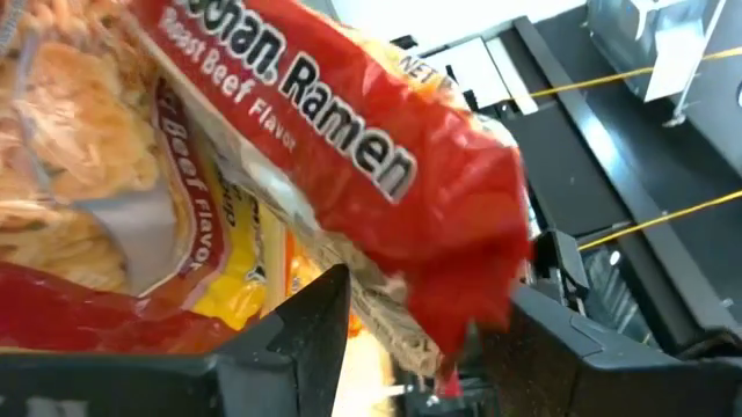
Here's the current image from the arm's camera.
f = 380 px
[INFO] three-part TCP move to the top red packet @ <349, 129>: left: 15 millimetres / up: 45 millimetres / back: 16 millimetres
